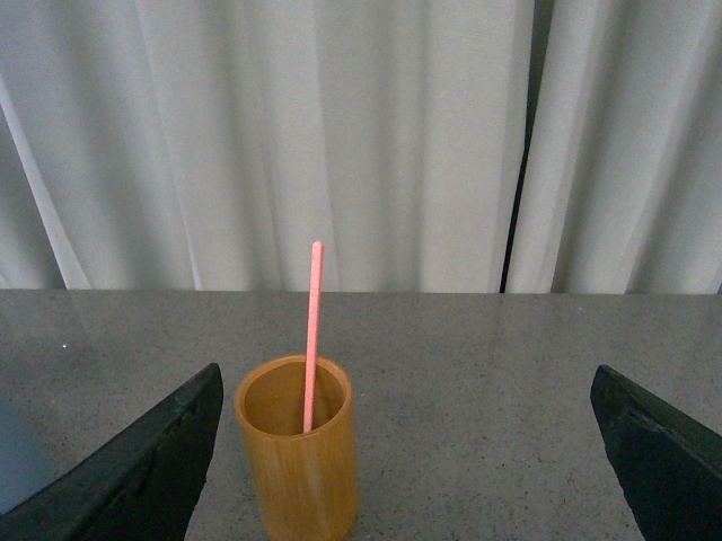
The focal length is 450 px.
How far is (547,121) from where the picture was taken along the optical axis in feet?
1.75

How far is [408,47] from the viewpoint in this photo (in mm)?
518

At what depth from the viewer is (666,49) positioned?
0.49 metres

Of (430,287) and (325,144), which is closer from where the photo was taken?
(325,144)

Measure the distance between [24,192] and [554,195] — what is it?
722 millimetres

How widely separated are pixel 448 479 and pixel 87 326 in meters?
0.50

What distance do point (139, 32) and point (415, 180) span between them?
367 millimetres

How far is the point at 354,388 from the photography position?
0.49m

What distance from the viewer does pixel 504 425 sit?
43.9 centimetres

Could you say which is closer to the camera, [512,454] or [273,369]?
[273,369]

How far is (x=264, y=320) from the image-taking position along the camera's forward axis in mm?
601

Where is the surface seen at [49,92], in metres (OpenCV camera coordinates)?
(-0.375, -0.220, 0.534)

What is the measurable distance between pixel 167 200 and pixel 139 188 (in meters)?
0.04

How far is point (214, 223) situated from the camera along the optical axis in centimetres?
61.7

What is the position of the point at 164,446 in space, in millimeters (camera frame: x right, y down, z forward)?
(-33, 29, 75)

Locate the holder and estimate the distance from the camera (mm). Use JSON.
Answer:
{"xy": [299, 462], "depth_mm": 278}

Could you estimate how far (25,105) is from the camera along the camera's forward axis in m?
0.53

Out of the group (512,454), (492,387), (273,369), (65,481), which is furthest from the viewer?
(492,387)
